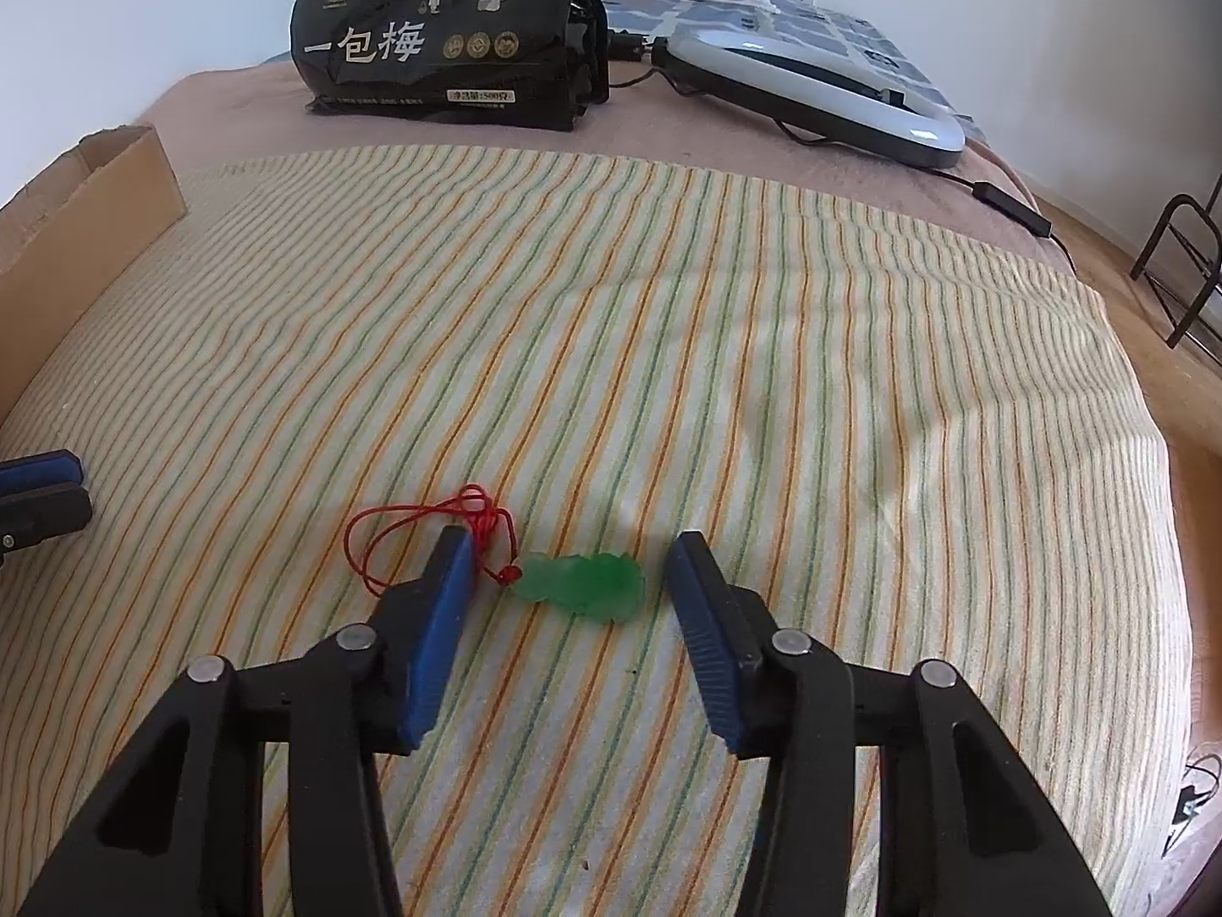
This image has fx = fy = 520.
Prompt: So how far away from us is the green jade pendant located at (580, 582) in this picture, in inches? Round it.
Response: Around 5in.

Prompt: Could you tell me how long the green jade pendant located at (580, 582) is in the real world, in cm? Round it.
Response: Around 3cm, longest side.

